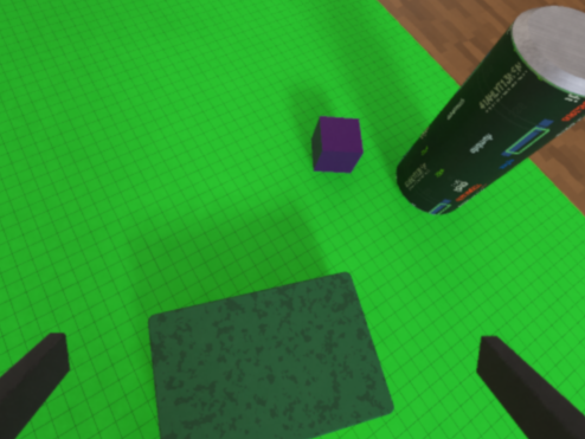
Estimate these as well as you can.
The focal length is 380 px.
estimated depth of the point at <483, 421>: 23.1 cm
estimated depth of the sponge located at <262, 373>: 18.8 cm
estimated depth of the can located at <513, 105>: 17.6 cm
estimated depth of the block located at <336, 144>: 25.3 cm
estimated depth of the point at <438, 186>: 24.3 cm
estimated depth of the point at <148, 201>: 24.6 cm
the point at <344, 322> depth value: 20.5 cm
